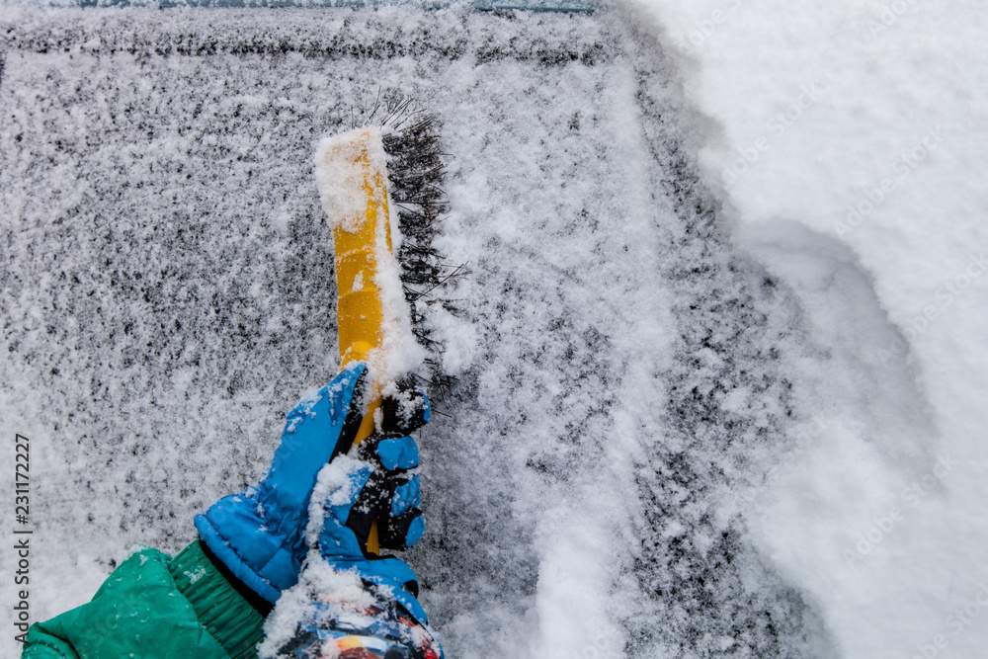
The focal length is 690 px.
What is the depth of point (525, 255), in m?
0.56
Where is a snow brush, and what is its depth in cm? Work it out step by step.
Location: (378, 243)
Endpoints: (378, 551), (394, 105)
Apparent span = sqrt((394 - 378)^2 + (551 - 105)^2) = 446 px
Actual span: about 32.6 cm
Distance from the camera = focal length * actual span / apparent span = 690 * 32.6 / 446 = 50.4 cm
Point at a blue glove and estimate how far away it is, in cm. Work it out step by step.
Location: (285, 489)
Endpoints: (237, 576), (360, 363)
Apparent span = sqrt((360 - 237)^2 + (576 - 363)^2) = 246 px
Actual span: about 16.7 cm
Distance from the camera = focal length * actual span / apparent span = 690 * 16.7 / 246 = 46.8 cm
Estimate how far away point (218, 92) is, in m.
0.59
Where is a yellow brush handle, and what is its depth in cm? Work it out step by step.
Location: (363, 268)
Endpoints: (363, 128), (369, 549)
Apparent span = sqrt((369 - 363)^2 + (549 - 128)^2) = 421 px
Actual span: about 30.3 cm
Distance from the camera = focal length * actual span / apparent span = 690 * 30.3 / 421 = 49.7 cm
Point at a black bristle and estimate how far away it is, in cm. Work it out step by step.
Location: (419, 218)
Endpoints: (401, 97), (443, 393)
Apparent span = sqrt((443 - 401)^2 + (393 - 97)^2) = 299 px
Actual span: about 23.5 cm
Distance from the camera = focal length * actual span / apparent span = 690 * 23.5 / 299 = 54.2 cm
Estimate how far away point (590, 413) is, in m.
0.54
